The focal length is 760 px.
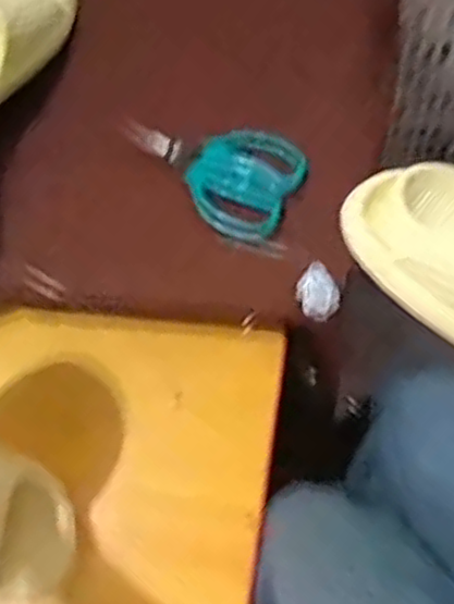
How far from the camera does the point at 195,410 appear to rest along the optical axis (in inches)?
23.61

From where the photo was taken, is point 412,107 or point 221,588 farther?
point 412,107

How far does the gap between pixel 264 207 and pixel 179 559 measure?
0.900 feet

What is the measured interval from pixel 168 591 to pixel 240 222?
28.1 cm

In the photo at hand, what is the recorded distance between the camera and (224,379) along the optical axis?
0.608 meters

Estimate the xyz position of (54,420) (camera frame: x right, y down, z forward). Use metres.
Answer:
(-0.134, 0.093, 0.594)

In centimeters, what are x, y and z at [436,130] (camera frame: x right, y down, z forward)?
(31.7, -26.0, 115.5)

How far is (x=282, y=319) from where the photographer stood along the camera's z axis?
0.612 meters

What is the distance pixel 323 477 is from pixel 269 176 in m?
0.245

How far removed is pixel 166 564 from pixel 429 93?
2.466 feet

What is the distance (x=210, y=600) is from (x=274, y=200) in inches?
11.99

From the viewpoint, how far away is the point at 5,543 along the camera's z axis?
1.765ft

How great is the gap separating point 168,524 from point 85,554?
63 mm

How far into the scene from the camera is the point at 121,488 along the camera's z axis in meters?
0.575

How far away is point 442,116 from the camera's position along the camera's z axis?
112.7 cm

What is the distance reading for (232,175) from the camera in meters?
0.611

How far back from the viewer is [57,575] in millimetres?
544

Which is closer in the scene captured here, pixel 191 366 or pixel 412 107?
pixel 191 366

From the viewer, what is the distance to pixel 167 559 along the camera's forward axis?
0.560 m

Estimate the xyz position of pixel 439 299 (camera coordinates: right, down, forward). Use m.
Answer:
(0.105, -0.001, 0.378)
